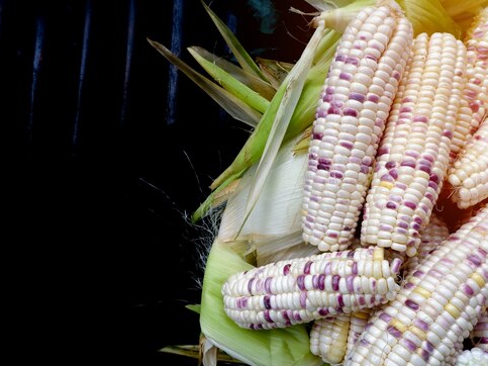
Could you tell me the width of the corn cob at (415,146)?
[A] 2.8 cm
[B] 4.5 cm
[B] 4.5 cm
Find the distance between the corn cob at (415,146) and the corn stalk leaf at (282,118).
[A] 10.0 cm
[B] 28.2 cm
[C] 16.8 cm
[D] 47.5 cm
[A] 10.0 cm
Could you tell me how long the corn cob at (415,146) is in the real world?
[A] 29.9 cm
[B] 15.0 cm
[B] 15.0 cm
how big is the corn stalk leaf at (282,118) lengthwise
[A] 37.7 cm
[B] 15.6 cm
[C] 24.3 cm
[B] 15.6 cm
